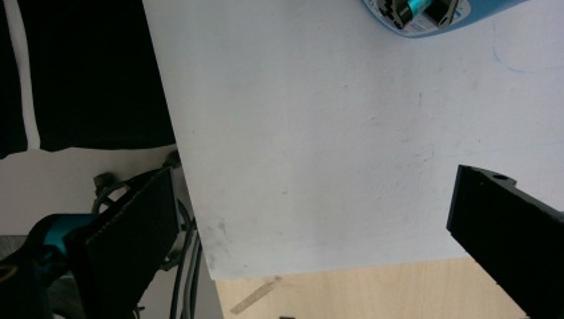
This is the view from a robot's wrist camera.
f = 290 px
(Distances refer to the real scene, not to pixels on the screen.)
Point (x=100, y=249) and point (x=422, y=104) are 28 cm apart.
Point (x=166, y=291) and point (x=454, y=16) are 122 cm apart.
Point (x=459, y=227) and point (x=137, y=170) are 100 cm apart.
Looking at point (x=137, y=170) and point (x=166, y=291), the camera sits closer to point (x=137, y=170).
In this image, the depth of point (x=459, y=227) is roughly 9 cm.
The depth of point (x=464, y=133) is 28 cm.
